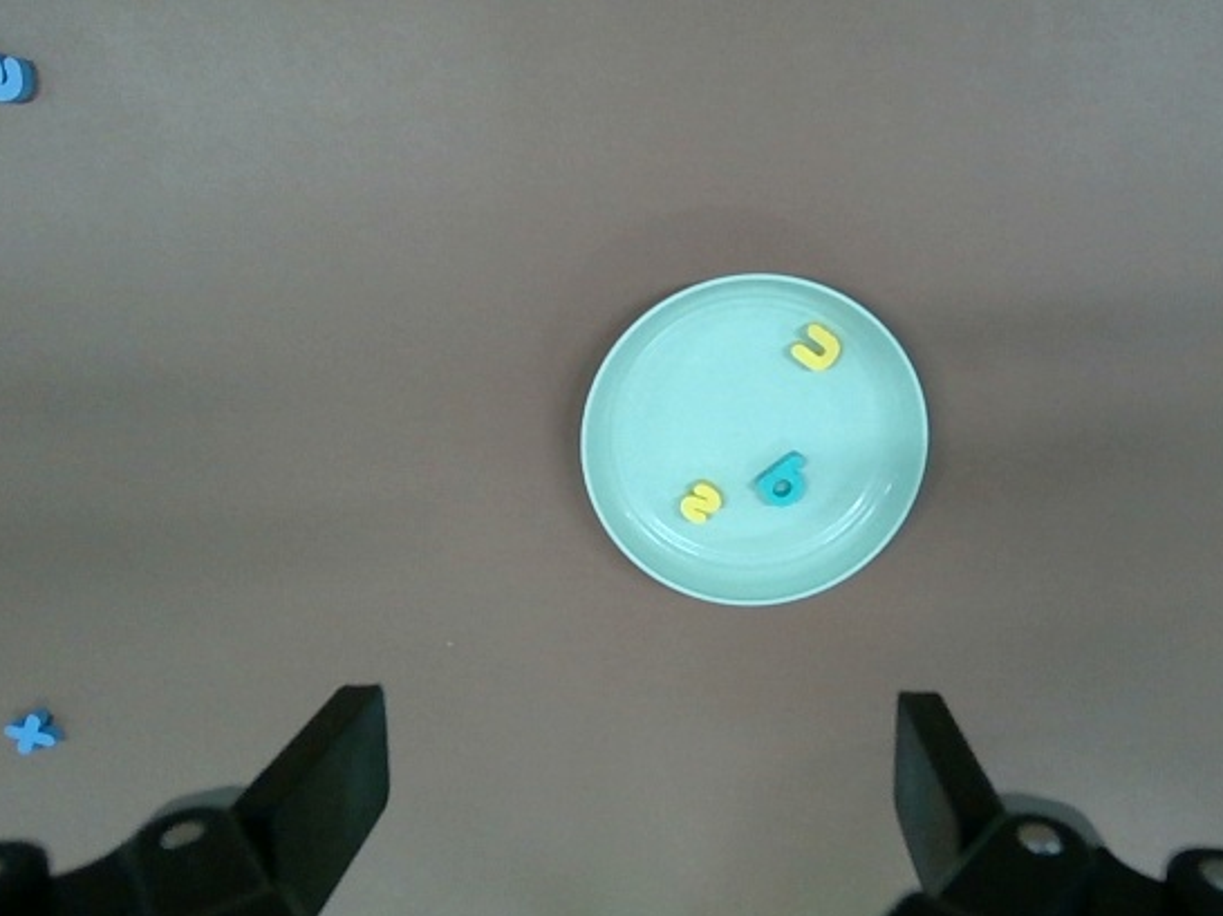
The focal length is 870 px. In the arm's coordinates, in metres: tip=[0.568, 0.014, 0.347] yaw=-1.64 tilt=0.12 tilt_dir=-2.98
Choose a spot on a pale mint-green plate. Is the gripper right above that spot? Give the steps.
Pale mint-green plate: pixel (704, 402)
Going straight down, the gripper lands at: (664, 362)
Error right in the picture ≈ 0.023 m
Error up in the picture ≈ -0.024 m
Picture right, in the arm's axes = (cos(yaw), sin(yaw)) = (cos(-1.64), sin(-1.64)) = (-0.069, -0.998)
Picture up, in the arm's axes = (-sin(yaw), cos(yaw)) = (0.998, -0.069)
Move = error right × picture right + error up × picture up = 0.023 × (-0.069, -0.998) + (-0.024) × (0.998, -0.069) = (-0.026, -0.021) m
New position = tip + move = (0.568, 0.014) + (-0.026, -0.021) = (0.542, -0.007) m
Distance to move = √((-0.026)² + (-0.021)²) = 0.033 m
Lined up (within 0.02 m)? 0.033 ≥ 0.02, so no
